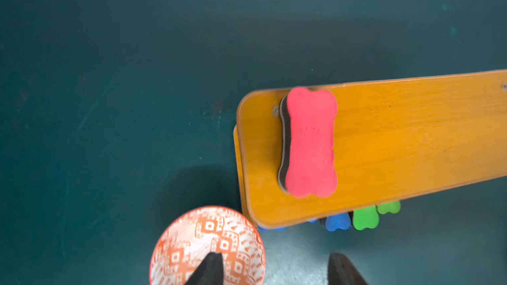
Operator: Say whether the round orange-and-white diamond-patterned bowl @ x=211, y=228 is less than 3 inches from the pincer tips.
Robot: no
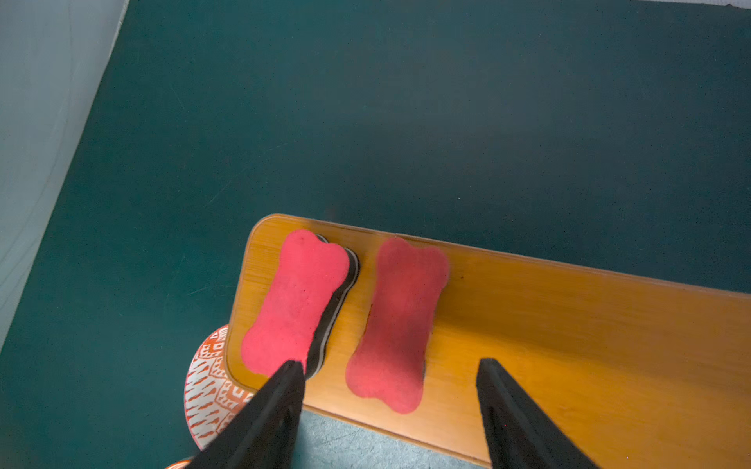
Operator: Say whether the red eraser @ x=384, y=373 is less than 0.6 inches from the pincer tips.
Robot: no
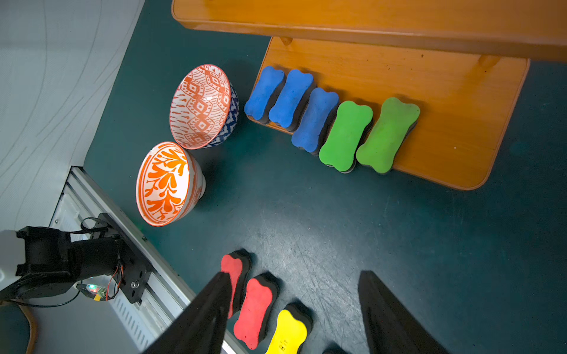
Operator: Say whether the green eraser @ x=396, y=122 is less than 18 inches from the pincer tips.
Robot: yes
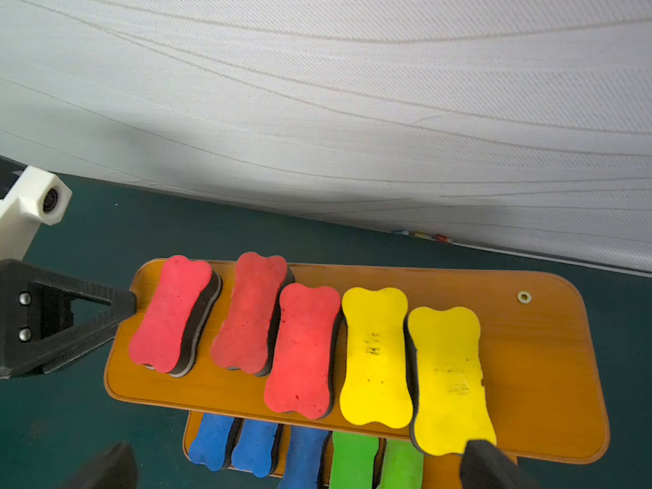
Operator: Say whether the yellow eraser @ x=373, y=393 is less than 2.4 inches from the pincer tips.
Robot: no
